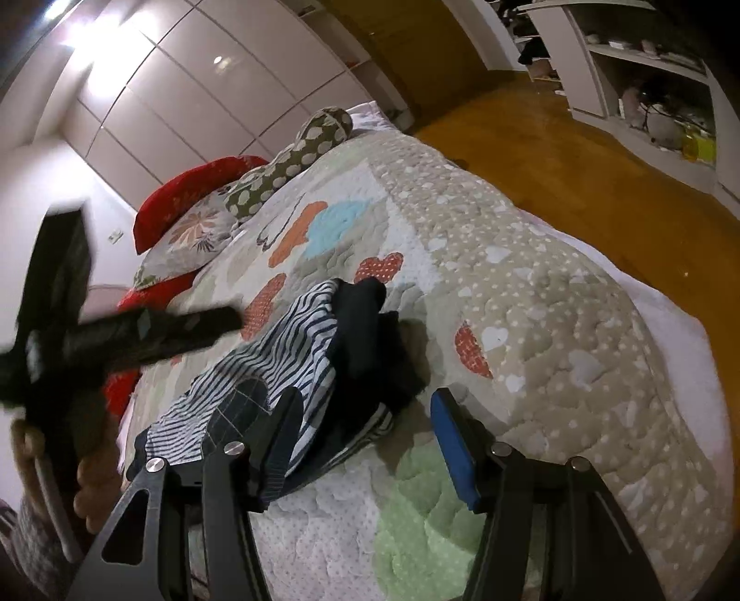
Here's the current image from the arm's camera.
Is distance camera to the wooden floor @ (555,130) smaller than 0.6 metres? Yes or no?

no

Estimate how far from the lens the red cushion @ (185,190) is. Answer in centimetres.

75.9 centimetres

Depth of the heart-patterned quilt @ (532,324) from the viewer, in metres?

0.118 metres

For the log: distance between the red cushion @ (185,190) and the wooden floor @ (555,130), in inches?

65.7 inches

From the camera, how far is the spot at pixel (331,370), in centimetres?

13.8 centimetres

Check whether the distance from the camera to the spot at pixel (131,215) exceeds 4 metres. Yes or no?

no

